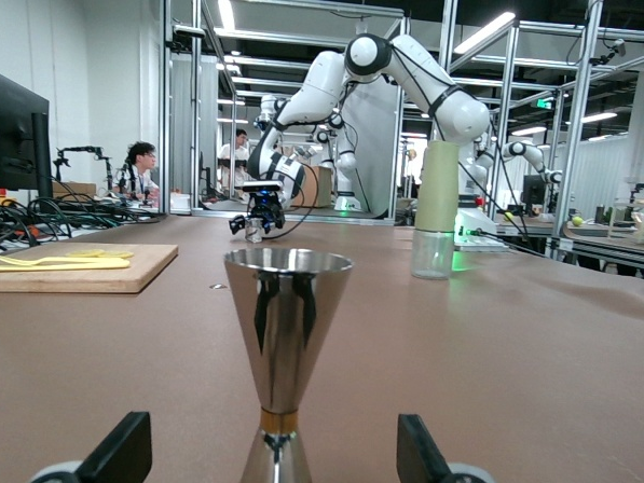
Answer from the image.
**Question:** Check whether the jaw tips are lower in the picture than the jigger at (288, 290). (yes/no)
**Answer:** yes

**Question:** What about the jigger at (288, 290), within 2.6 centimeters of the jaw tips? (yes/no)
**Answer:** no

